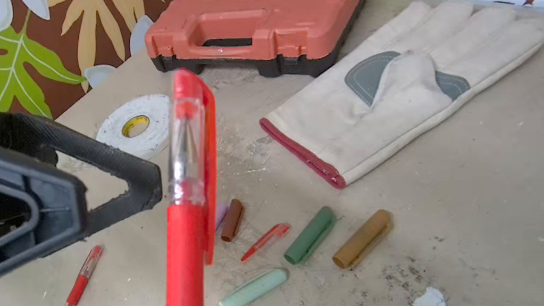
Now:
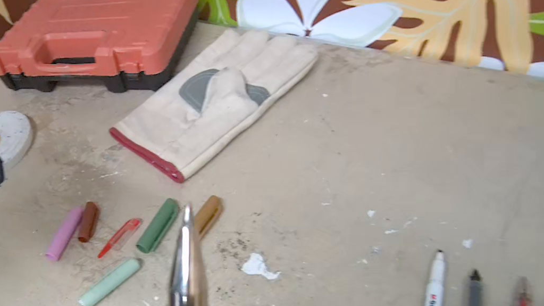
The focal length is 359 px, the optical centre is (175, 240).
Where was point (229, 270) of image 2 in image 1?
[396, 303]
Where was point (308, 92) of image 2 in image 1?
[527, 84]
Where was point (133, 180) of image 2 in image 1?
[283, 179]
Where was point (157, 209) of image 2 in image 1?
[310, 216]
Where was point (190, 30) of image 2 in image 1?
[362, 2]
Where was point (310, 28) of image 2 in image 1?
out of view
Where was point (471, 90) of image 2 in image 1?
out of view
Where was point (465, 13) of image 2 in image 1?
out of view
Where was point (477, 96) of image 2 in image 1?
out of view
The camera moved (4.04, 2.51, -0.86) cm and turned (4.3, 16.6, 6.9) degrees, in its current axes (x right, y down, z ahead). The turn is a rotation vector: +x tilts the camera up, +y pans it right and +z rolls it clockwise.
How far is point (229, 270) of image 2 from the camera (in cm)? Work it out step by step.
In image 1: (396, 303)
Lens distortion: small
Without the rotation = (396, 303) rotated by (-4.3, -16.6, -6.9) degrees = (280, 303)
Disparity in x = 280 - 229 = 51 px
Pixels from centre = 280 - 175 = 105 px
Depth = (focal length * move right - pixels from centre * move ahead) / disparity = (359 * 4.04 - 105 * (-0.86)) / 51 = (1450.36 - (-90.3)) / 51 = 1540.66 / 51 = 30.2 cm
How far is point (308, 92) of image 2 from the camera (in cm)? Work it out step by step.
In image 1: (527, 84)
Lens distortion: small, but non-square pixels can throw off triangulation
Estimated depth: about 41.8 cm
